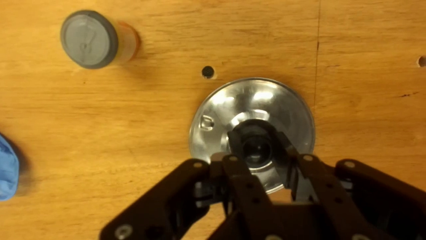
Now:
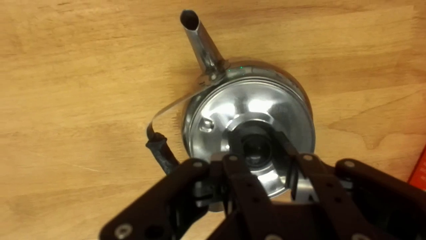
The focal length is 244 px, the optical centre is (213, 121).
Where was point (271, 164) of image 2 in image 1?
moved
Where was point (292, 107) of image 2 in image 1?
moved
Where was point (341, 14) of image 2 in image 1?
out of view
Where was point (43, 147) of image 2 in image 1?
out of view
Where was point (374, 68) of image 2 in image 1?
out of view
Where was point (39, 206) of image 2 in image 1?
out of view
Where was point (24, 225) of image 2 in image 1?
out of view
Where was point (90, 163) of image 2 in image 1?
out of view
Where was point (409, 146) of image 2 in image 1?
out of view
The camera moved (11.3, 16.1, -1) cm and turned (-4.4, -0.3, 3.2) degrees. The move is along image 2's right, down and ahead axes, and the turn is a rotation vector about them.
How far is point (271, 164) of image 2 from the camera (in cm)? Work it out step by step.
Match in image 1: it moved, so can't triangulate
Depth: about 16.5 cm
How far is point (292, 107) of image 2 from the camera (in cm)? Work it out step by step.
Match in image 1: it moved, so can't triangulate
Depth: about 17.0 cm
